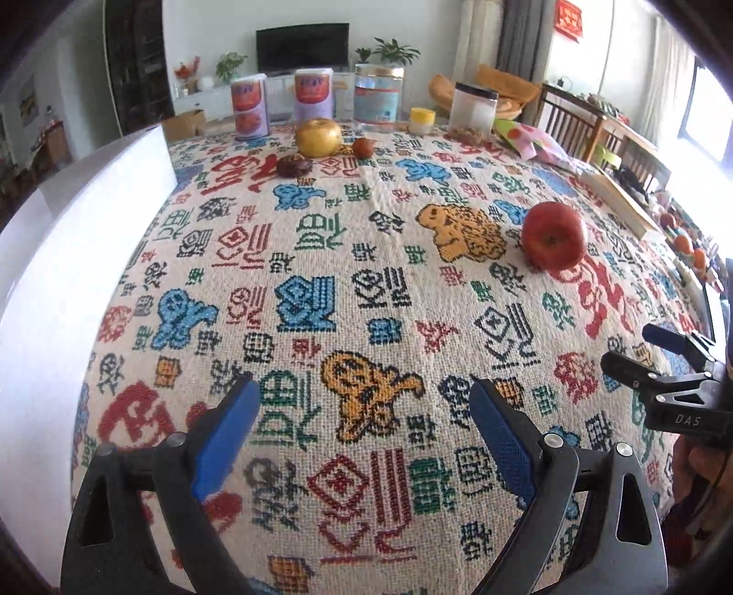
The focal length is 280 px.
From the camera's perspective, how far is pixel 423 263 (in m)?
0.231

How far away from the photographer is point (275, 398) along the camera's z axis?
0.155 metres

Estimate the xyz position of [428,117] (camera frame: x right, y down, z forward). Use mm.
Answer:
(118, -332, 419)

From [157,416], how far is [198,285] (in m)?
0.111

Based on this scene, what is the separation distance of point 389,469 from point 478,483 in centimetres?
5.2

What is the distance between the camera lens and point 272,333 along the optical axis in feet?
0.597

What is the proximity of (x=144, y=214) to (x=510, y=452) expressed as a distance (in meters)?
0.374

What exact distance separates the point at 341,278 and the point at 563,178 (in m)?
0.502

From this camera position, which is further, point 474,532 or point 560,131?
point 560,131

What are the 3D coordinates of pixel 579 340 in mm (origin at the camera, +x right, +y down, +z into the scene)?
(183, 32, 186)

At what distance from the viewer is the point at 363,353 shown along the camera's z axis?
6.95 inches

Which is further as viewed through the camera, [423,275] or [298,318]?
[423,275]

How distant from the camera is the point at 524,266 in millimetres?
237

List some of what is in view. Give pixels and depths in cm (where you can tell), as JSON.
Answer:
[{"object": "yellow-lidded pot", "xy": [422, 120], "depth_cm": 42.3}, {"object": "black-lidded tub", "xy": [473, 110], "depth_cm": 39.7}, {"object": "patterned tablecloth", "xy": [367, 284], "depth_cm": 21.2}, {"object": "glass jar", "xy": [379, 94]}, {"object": "yellow fruit", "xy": [319, 136], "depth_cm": 32.2}, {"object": "white box", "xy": [69, 256]}]

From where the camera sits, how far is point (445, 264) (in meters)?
0.231

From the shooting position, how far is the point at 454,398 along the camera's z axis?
0.159 m

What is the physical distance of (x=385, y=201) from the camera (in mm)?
285

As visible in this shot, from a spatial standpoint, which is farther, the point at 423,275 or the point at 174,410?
the point at 423,275
